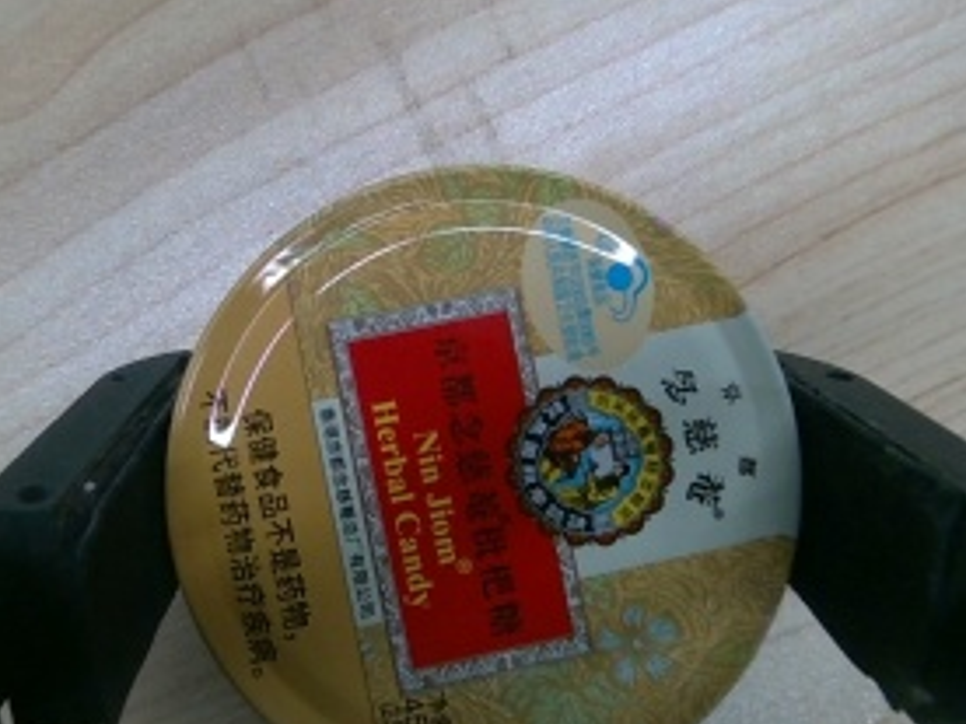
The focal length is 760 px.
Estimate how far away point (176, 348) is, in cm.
11.2
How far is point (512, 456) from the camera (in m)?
0.074
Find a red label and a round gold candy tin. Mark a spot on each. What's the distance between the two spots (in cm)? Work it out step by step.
Red label: pixel (439, 396), depth ≈ 7.4 cm
Round gold candy tin: pixel (481, 484), depth ≈ 7.4 cm
Gap in the image plane ≈ 0.9 cm
Depth gap = 7.4 - 7.4 = 0.0 cm
Total distance = √(gap in the image plane² + depth gap²) = √(0.9² + 0.0²) = 0.9 cm
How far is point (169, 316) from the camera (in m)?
0.112
